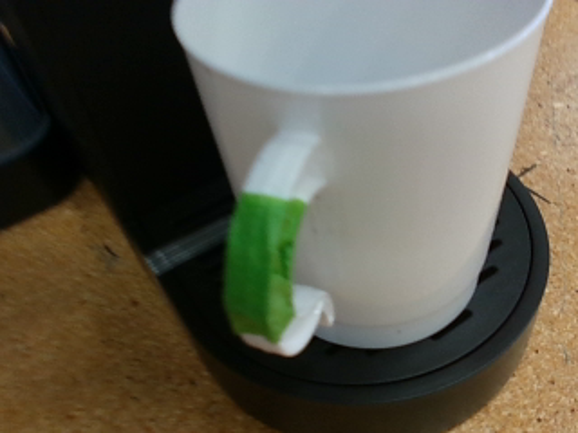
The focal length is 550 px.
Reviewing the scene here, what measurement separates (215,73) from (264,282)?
0.124ft

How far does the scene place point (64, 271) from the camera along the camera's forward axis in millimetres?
220

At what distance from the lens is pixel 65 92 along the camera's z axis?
0.155m

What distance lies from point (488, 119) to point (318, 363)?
79mm

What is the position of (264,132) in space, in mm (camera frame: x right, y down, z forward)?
(-6, -15, 99)

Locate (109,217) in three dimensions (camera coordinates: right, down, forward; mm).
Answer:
(-81, 1, 237)

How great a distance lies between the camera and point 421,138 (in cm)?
9.5

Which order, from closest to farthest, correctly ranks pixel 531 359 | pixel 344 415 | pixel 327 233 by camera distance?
1. pixel 327 233
2. pixel 344 415
3. pixel 531 359

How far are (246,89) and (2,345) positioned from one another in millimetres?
159

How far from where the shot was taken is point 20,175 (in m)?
0.229

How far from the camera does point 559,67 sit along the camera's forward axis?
10.78 inches

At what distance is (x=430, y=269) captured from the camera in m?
0.127

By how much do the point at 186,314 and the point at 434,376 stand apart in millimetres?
72

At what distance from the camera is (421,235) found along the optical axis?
0.116 m

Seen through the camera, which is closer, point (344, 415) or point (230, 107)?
point (230, 107)

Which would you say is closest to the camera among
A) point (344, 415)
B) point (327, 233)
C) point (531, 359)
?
point (327, 233)

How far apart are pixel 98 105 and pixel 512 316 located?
130 mm

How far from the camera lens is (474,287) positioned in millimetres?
154

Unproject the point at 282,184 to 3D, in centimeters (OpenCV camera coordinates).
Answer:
(-0.2, -0.5, 8.6)

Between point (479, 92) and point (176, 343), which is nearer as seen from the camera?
point (479, 92)

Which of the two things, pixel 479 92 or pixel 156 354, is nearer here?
pixel 479 92

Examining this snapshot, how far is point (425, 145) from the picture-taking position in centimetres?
9.6

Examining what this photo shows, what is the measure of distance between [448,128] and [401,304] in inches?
2.06
